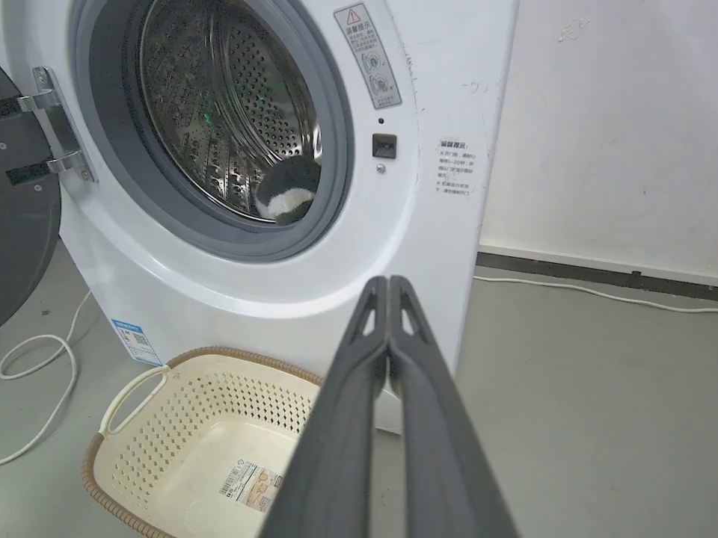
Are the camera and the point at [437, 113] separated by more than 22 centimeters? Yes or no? yes
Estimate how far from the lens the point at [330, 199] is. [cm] 38.8 centimeters
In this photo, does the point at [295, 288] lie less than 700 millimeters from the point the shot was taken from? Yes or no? yes
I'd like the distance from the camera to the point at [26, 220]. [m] 0.454 meters
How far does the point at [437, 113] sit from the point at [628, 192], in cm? 68.4 centimeters
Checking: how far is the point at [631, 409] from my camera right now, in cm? 60.7 centimeters
